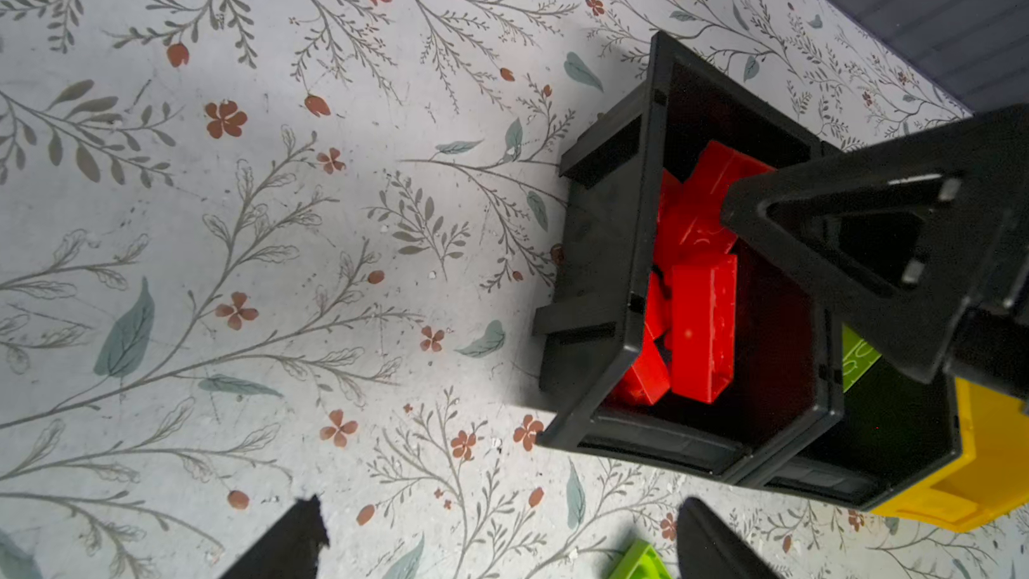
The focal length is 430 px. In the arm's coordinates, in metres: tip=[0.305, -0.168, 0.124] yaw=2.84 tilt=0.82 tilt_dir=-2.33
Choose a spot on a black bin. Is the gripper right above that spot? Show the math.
Black bin: at (781, 403)
Going straight down, the gripper lands at: (393, 458)
Gap right in the picture ≈ 0.174 m
Gap up in the picture ≈ 0.020 m
Picture right, in the arm's axes = (cos(yaw), sin(yaw)) = (cos(2.84), sin(2.84)) = (-0.955, 0.297)
Picture up, in the arm's axes = (-sin(yaw), cos(yaw)) = (-0.297, -0.955)
Move = gap right × picture right + gap up × picture up = 0.174 × (-0.955, 0.297) + 0.020 × (-0.297, -0.955) = (-0.172, 0.033) m
Goal = tip + move = (0.305, -0.168) + (-0.172, 0.033) = (0.133, -0.135) m
Length of the move = √((-0.172)² + 0.033²) = 0.175 m
Lined up (within 0.02 m)? 0.175 ≥ 0.02, so no
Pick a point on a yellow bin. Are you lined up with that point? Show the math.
Yellow bin: at (992, 432)
Going straight down, the gripper lands at: (393, 458)
Gap right in the picture ≈ 0.403 m
Gap up in the picture ≈ -0.002 m
Picture right, in the arm's axes = (cos(yaw), sin(yaw)) = (cos(2.84), sin(2.84)) = (-0.955, 0.297)
Picture up, in the arm's axes = (-sin(yaw), cos(yaw)) = (-0.297, -0.955)
Move = gap right × picture right + gap up × picture up = 0.403 × (-0.955, 0.297) + (-0.002) × (-0.297, -0.955) = (-0.384, 0.122) m
Goal = tip + move = (0.305, -0.168) + (-0.384, 0.122) = (-0.079, -0.046) m
Length of the move = √((-0.384)² + 0.122²) = 0.403 m
Lined up (within 0.02 m)? 0.403 ≥ 0.02, so no
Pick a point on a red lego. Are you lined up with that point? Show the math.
Red lego: at (705, 281)
Going straight down, the gripper lands at: (393, 458)
Gap right in the picture ≈ 0.133 m
Gap up in the picture ≈ 0.074 m
Picture right, in the arm's axes = (cos(yaw), sin(yaw)) = (cos(2.84), sin(2.84)) = (-0.955, 0.297)
Picture up, in the arm's axes = (-sin(yaw), cos(yaw)) = (-0.297, -0.955)
Move = gap right × picture right + gap up × picture up = 0.133 × (-0.955, 0.297) + 0.074 × (-0.297, -0.955) = (-0.149, -0.031) m
Goal = tip + move = (0.305, -0.168) + (-0.149, -0.031) = (0.156, -0.199) m
Length of the move = √((-0.149)² + (-0.031)²) = 0.152 m
Lined up (within 0.02 m)? 0.152 ≥ 0.02, so no
